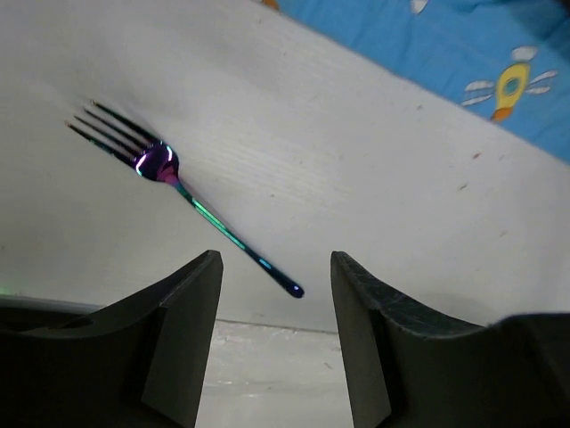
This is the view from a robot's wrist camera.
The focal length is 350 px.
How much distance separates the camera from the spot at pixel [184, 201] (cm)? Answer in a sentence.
In camera coordinates, the spot at pixel [184, 201] has a depth of 21.5 centimetres.
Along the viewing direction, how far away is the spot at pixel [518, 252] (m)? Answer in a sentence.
From the viewpoint of this photo, the spot at pixel [518, 252] is 0.347 metres away.
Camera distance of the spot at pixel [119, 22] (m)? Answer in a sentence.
The range from the camera to the spot at pixel [119, 22] is 0.151 metres.
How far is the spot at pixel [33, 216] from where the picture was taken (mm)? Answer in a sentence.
The z-distance from the camera to the spot at pixel [33, 216] is 195 millimetres.
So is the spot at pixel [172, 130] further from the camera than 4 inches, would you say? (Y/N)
Y
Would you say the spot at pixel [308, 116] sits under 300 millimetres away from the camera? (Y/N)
Y
